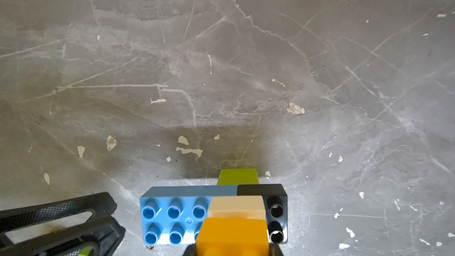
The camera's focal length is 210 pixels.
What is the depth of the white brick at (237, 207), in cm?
10.3
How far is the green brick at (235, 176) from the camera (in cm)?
17.1
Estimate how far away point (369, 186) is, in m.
0.188
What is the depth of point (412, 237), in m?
0.193
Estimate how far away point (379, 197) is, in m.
0.189
